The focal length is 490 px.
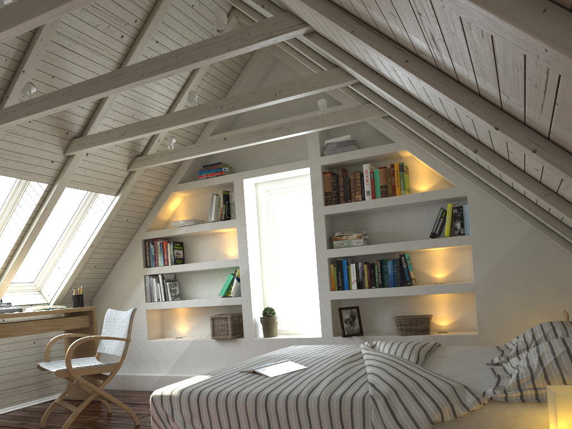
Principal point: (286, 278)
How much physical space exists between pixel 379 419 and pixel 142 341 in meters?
3.37

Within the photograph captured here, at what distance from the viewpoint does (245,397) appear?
1.94 m

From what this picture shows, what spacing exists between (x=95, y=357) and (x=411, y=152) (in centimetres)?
274

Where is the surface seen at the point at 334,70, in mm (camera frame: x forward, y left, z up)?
(2521, -248, 1066)

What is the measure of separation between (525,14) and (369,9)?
2.11ft

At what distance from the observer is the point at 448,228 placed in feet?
11.2

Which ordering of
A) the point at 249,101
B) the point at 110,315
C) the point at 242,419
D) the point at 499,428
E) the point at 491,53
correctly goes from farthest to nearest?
the point at 110,315, the point at 249,101, the point at 242,419, the point at 499,428, the point at 491,53

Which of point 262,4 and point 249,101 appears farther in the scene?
point 249,101

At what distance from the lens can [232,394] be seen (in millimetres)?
1979

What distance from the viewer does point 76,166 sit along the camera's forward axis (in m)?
3.49

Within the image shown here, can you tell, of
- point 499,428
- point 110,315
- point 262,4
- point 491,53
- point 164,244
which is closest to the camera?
point 491,53

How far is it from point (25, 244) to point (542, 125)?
3623 millimetres

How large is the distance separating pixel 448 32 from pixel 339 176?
286cm

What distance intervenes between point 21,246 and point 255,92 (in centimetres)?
219

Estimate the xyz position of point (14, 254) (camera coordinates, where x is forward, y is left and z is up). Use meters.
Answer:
(3.71, 2.05, 0.18)

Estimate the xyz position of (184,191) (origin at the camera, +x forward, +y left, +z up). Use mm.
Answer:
(4384, 905, 777)

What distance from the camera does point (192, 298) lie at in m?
4.57

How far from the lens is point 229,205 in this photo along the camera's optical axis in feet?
13.7

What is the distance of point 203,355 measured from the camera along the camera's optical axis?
428 centimetres

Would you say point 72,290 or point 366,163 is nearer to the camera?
point 366,163

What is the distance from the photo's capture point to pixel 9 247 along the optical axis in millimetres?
3670

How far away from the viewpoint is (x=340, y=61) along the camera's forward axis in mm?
1928

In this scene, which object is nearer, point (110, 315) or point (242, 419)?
point (242, 419)
